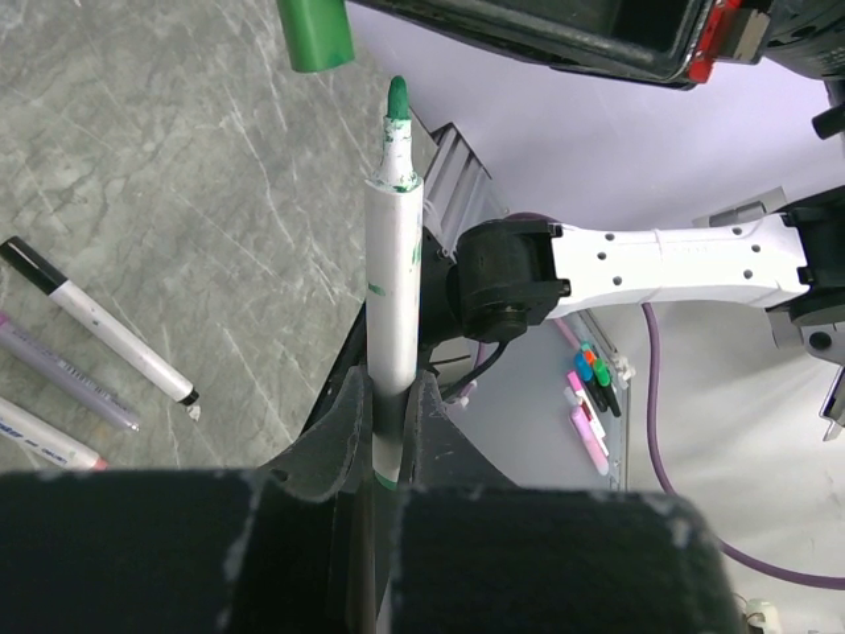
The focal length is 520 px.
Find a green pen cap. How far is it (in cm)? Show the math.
Pixel: (317, 33)
Opposite edges: (286, 39), (349, 24)
Apparent size = √((349 - 286)² + (39 - 24)²) = 65 px
Real size ≈ 1.2 cm
Depth = focal length · real size / apparent size = 520 · 1.2 / 65 = 9.6 cm
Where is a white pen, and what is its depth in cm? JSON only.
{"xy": [394, 264], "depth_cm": 11.0}
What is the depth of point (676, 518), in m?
0.03
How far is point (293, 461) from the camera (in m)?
0.08
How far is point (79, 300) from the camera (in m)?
0.27
